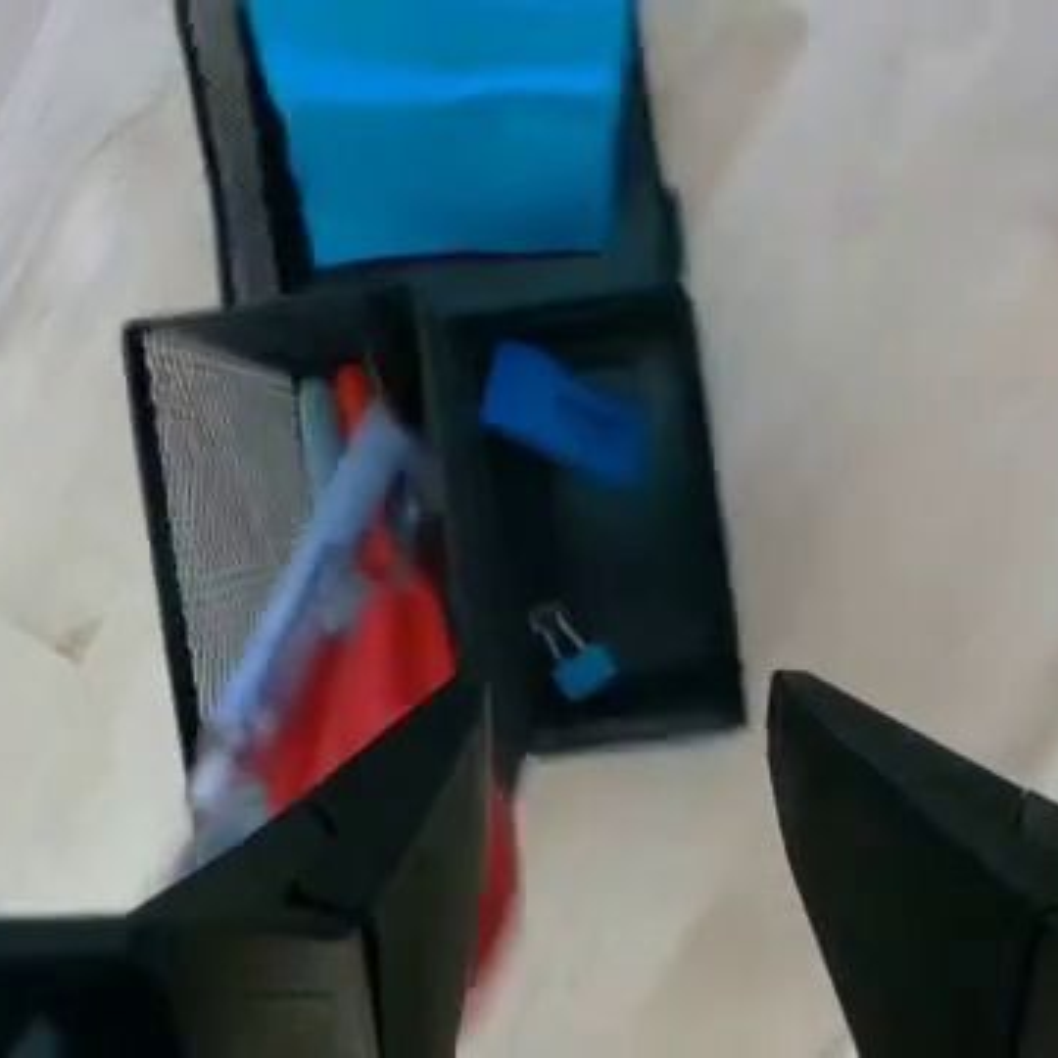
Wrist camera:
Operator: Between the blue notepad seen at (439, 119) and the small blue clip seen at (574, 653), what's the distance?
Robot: 13.5 cm.
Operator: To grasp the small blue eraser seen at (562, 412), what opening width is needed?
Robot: 2.1 cm.
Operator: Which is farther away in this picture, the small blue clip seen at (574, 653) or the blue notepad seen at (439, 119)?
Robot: The small blue clip.
